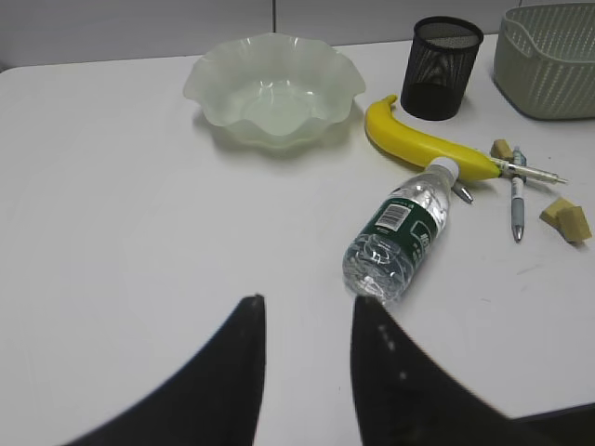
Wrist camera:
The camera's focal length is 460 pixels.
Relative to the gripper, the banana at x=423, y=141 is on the right.
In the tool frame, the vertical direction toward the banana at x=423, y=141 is down.
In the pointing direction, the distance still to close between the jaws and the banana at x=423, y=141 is 39 centimetres.
